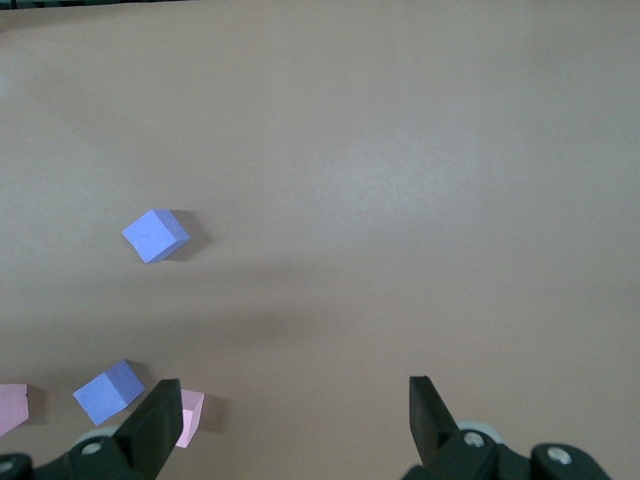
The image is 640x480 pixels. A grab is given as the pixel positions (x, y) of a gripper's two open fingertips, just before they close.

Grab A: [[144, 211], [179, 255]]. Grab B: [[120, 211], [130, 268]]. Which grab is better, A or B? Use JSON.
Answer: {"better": "A", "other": "slips"}

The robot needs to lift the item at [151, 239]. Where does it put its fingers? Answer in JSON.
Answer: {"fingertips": [[157, 263], [165, 206]]}

